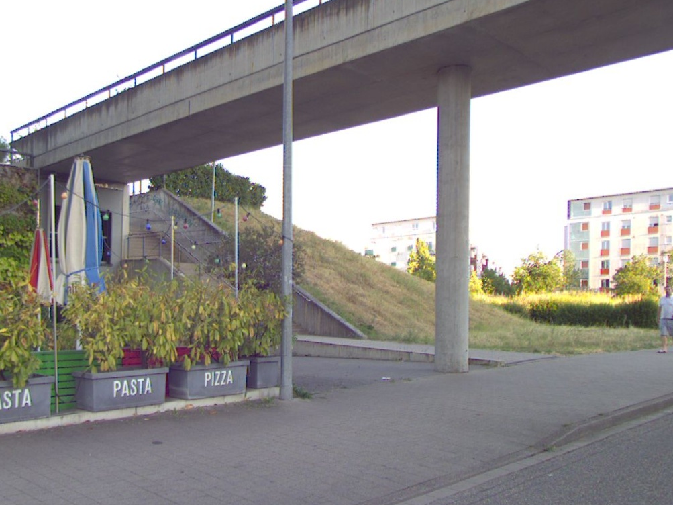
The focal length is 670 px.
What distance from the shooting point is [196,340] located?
7.78 metres

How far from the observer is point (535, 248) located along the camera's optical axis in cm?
7651

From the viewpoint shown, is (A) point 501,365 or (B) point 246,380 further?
(A) point 501,365

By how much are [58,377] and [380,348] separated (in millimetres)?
10046

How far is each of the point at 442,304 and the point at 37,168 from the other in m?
14.3

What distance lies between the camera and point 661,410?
9.49m

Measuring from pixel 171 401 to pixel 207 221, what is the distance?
1788cm

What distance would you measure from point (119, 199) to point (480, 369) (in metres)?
15.1

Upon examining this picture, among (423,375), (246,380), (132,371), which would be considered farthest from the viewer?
(423,375)

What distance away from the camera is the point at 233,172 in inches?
1194

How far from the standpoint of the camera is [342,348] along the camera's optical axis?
1661 centimetres

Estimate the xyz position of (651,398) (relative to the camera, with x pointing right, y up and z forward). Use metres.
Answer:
(4.17, -1.92, 9.73)

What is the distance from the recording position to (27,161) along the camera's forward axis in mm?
21155

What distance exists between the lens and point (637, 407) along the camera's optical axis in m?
9.07

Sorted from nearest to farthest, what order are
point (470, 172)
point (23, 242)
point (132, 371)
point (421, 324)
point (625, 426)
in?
point (132, 371), point (625, 426), point (470, 172), point (23, 242), point (421, 324)

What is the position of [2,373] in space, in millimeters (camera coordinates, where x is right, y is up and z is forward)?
(-3319, -1151, 6158)

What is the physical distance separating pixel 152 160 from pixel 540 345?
1213 cm

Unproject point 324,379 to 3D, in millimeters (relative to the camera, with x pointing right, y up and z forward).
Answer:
(-209, -1993, 10900)

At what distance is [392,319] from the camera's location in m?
23.2

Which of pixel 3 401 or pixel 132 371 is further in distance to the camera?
pixel 132 371

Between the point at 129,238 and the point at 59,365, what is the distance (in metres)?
18.9

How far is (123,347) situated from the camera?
7.68m
